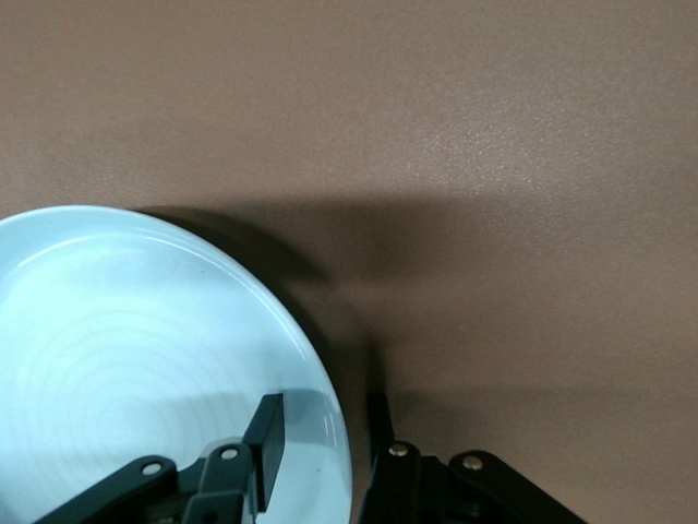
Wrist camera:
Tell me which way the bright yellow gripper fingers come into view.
The gripper fingers are black, not yellow, and they come in from the bottom edge.

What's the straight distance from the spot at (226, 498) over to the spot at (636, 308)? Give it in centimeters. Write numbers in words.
fourteen centimetres

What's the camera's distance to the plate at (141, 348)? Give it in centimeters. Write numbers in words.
sixteen centimetres

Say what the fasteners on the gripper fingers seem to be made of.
Shiny metal

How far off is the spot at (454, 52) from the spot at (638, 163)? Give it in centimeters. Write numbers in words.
seven centimetres

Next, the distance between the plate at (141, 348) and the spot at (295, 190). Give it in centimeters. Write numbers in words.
eight centimetres

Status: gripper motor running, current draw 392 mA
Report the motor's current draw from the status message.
392 mA

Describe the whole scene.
A round, pale dish with a raised rim sits on a plain brown surface, partly cut off by the left and bottom edges of the photo. Two black gripper fingers reach in from the bottom, one over the dish and one just outside its rim. Soft dark shadows fall across the surface beside the dish.

